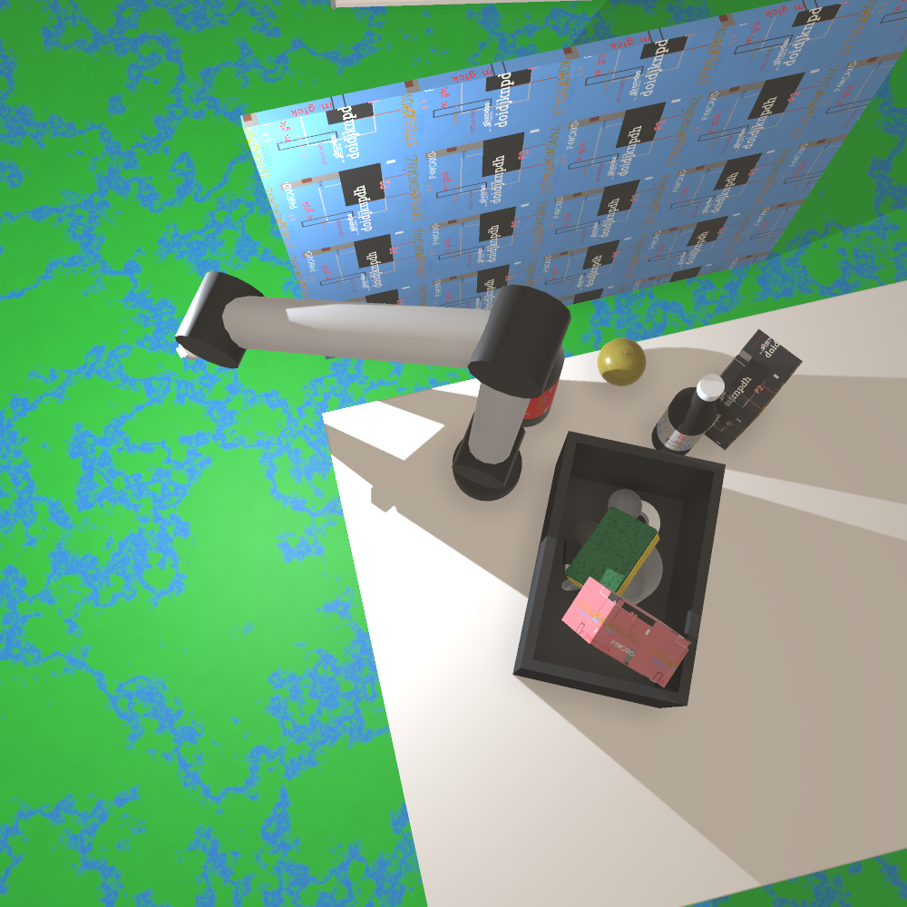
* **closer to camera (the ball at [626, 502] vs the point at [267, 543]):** The ball at [626, 502]
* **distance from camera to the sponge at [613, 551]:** 1.23 metres
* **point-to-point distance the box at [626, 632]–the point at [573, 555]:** 0.22 metres
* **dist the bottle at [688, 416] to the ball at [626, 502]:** 0.15 metres
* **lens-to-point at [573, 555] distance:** 1.34 metres
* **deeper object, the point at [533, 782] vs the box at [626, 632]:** The point at [533, 782]
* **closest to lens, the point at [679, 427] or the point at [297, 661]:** The point at [679, 427]
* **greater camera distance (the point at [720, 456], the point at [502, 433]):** The point at [720, 456]
